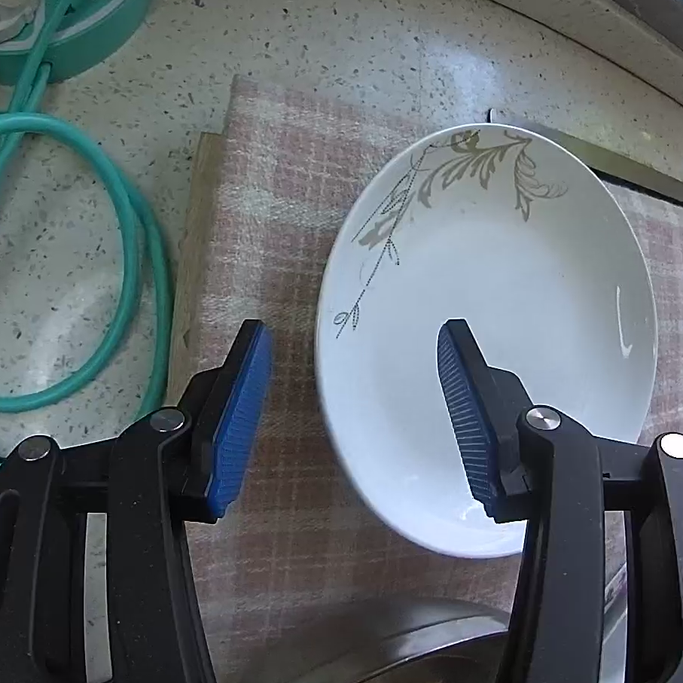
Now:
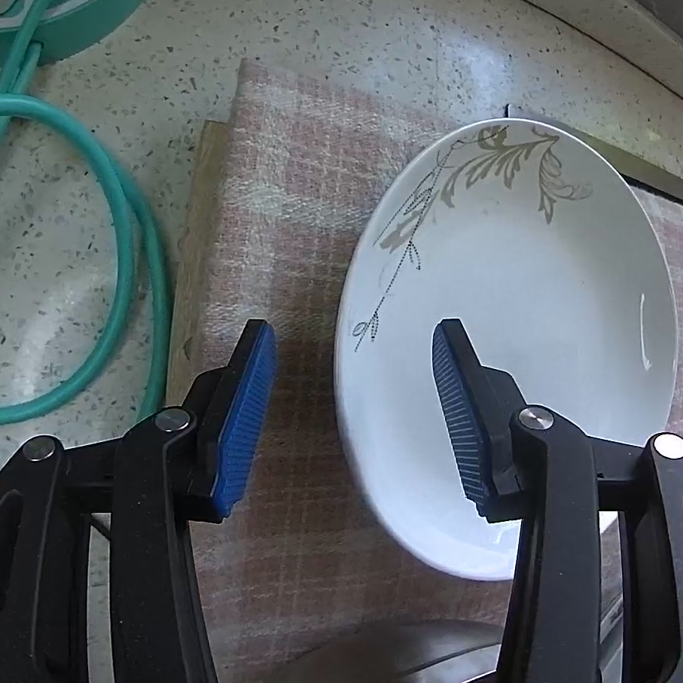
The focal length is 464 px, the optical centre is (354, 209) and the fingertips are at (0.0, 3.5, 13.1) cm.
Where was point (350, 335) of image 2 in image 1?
[331, 323]
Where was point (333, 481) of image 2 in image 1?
[321, 461]
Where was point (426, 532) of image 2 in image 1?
[415, 515]
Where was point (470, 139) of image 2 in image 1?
[442, 143]
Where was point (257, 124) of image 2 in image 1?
[247, 135]
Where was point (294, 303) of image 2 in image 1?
[282, 295]
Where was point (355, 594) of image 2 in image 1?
[344, 571]
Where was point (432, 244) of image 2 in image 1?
[410, 241]
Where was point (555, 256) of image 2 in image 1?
[533, 252]
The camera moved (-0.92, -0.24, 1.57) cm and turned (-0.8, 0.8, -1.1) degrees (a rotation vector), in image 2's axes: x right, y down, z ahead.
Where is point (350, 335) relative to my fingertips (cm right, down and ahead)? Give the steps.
Same point in image 1: (331, 323)
Lens distortion: small
Corrected for the turn = (331, 323) rotated by (0.8, -0.8, 1.1) degrees = (322, 316)
Parallax in x = 322 − 350 = -28 px
Pixels from centre = 322 − 354 = -32 px
Depth = (focal length × move right − pixels from centre × move ahead) ÷ parallax = (464 × (-0.92) − (-32) × 1.57) ÷ (-28) = (-426.88 − (-50.24)) ÷ (-28) = -376.64 ÷ (-28) = 13.5 cm
Right of the camera = (x − centre x) × depth ÷ focal length = (350 − 354) × 13.5 ÷ 464 = -0.1 cm
Down from the camera = (y − centre y) × depth ÷ focal length = (335 − 209) × 13.5 ÷ 464 = 3.7 cm
Offset = (right, down, depth) − fingertips = (-0.1, 3.7, 13.5) − (0.0, 3.5, 13.1) = (-0.1, 0.2, 0.4) cm
Between the fingers? yes
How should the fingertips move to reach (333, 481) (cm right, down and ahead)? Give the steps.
Same point in image 1: (321, 461)
Lens distortion: too large to triangulate
Depth by eye ≈ 14.0 cm
Right of the camera ≈ -0.7 cm
Down from the camera ≈ 9.4 cm
Offset = (right, down, depth) − fingertips = (-0.7, 9.4, 14.0) − (0.0, 3.5, 13.1) = (-0.7, 5.9, 0.9) cm
Between the fingers? no
